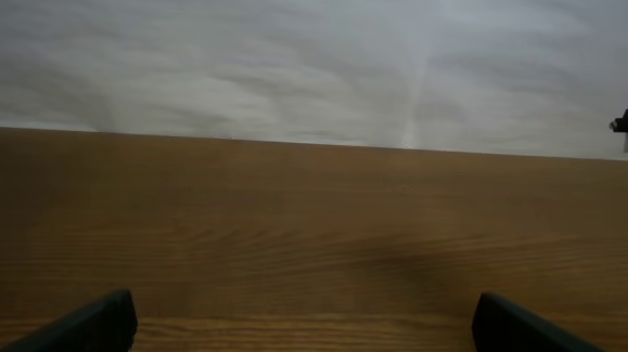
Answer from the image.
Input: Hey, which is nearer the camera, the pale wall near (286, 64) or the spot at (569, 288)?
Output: spot at (569, 288)
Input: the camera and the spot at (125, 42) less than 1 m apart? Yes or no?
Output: Yes
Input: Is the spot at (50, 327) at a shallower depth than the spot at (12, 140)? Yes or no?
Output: Yes
